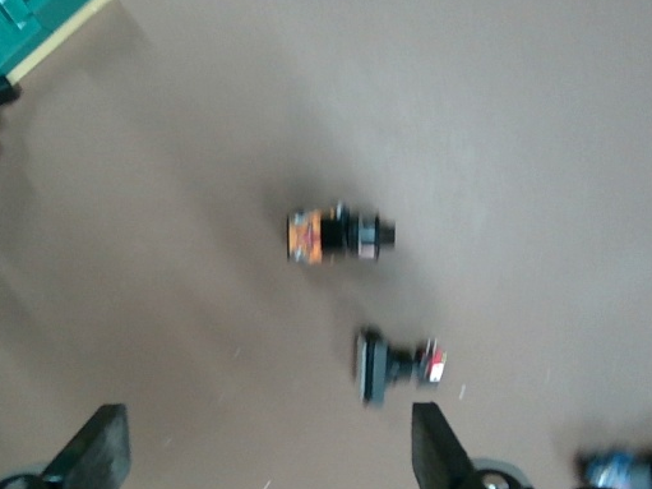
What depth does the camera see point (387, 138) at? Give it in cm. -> Around 36.7cm.
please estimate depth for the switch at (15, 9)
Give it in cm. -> Looks like 33.8cm.
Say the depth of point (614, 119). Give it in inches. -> Approximately 14.0in.
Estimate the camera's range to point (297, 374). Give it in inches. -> It's roughly 15.7in from the lens.
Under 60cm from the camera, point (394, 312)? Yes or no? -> Yes.
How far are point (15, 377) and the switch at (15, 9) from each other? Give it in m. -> approx 0.300m
